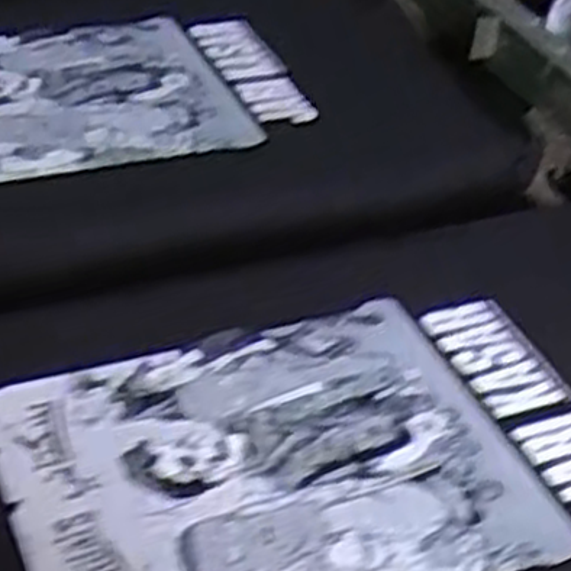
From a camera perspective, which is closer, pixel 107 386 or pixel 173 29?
pixel 107 386

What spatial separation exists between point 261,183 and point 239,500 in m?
0.360

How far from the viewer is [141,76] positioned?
1091 mm

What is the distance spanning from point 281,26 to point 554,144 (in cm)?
36.5

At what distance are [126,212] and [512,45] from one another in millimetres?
464

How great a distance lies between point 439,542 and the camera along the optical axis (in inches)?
27.31

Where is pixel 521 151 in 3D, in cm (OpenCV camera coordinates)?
(21.2, -12.0, 104.0)

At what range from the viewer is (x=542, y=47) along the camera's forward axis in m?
1.130

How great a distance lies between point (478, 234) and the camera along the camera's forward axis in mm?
971

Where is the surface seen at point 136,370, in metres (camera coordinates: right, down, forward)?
(-0.100, 0.057, 0.781)

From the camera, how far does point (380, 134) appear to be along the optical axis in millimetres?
1037

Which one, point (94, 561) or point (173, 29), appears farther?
point (173, 29)

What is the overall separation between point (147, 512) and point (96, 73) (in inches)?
20.73

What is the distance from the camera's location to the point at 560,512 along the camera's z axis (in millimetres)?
713

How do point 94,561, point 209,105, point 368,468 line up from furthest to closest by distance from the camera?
1. point 209,105
2. point 368,468
3. point 94,561

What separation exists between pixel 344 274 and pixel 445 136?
171 millimetres

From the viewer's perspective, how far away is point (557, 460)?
0.758 meters

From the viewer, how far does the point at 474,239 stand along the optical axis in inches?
38.23

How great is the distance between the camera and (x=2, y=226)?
0.917 metres

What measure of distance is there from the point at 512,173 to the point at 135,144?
0.339 m

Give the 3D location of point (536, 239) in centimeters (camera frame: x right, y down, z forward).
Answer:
(21.3, -3.8, 97.8)

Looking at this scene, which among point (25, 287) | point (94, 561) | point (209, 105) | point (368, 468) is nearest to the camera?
point (94, 561)

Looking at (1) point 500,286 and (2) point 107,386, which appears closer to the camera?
(2) point 107,386
